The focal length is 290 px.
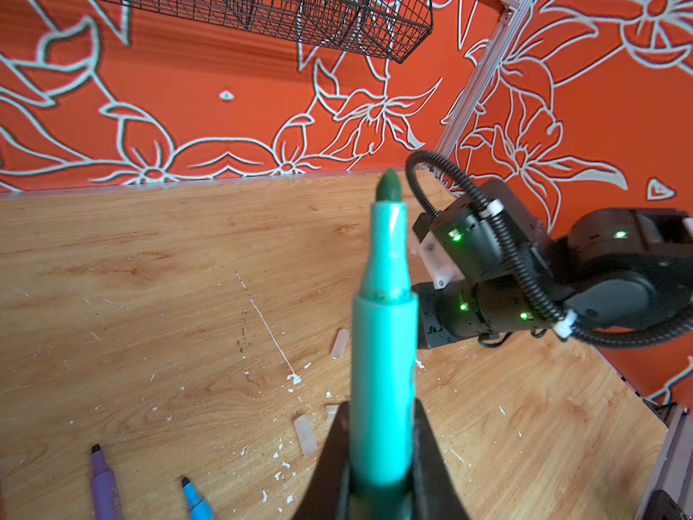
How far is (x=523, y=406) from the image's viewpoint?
1.389ft

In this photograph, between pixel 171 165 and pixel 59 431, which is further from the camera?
pixel 171 165

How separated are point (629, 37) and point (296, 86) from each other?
1.960ft

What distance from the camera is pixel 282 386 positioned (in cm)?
36.4

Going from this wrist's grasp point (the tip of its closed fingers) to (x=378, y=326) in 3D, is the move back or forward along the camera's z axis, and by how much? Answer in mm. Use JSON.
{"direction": "back", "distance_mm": 32}

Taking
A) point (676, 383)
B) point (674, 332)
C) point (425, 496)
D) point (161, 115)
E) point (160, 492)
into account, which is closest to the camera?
point (425, 496)

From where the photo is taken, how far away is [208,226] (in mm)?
485

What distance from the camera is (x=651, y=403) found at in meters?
0.531

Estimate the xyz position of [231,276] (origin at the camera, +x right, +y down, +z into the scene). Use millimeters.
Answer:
(-162, 21, 439)

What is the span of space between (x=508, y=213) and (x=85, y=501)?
0.409 metres

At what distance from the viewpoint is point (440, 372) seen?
42.4cm

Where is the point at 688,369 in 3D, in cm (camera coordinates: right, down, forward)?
(63.3, 19.1, 48.5)

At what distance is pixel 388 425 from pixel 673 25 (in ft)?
2.416

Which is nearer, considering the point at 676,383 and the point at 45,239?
the point at 45,239

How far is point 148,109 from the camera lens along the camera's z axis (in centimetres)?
45.5

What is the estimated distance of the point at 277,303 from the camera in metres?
0.431

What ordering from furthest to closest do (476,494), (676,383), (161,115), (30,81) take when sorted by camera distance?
(676,383) → (161,115) → (30,81) → (476,494)

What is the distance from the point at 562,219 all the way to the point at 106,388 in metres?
0.808

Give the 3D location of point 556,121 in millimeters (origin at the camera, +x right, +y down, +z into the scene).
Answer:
(454, -279, 579)

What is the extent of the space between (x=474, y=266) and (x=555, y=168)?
1.800 feet

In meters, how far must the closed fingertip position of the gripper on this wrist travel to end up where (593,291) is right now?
0.173

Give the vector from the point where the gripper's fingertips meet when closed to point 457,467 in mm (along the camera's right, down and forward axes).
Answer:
(129, 189, 257)

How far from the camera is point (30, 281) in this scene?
37.1 cm

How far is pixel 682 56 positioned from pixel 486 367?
568 mm

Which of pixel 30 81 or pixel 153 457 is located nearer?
pixel 153 457

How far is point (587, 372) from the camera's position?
49.5 centimetres

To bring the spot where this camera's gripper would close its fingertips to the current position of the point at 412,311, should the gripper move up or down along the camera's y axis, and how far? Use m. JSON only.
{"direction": "up", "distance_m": 0.037}
